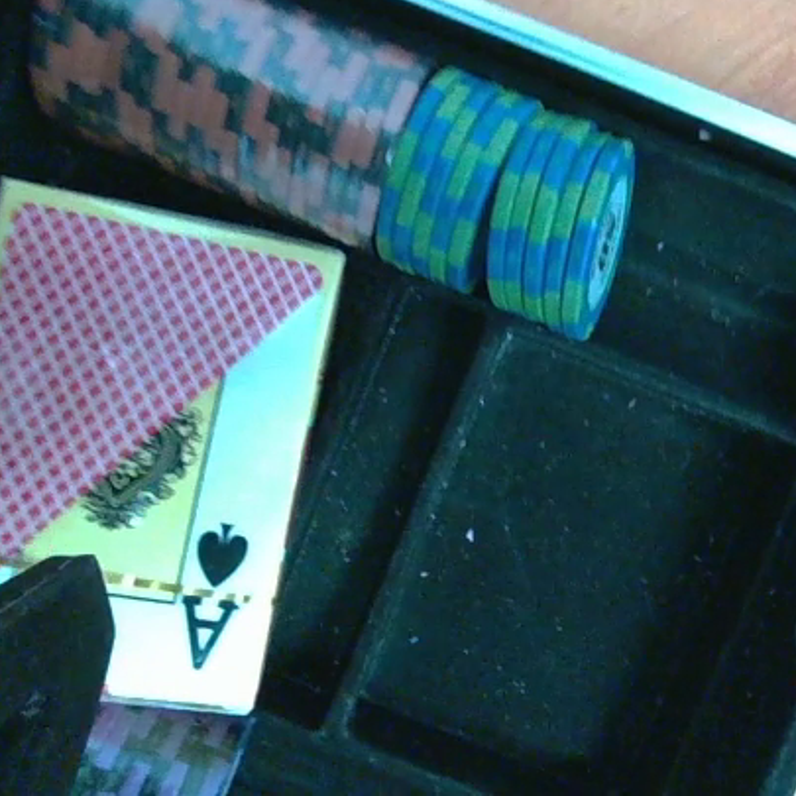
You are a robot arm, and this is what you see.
To bring the tool in line with the red-backed deck at pixel (126, 445), nudge it left.
The approach depth from the fingertips to the red-backed deck at pixel (126, 445) is about 5 cm.
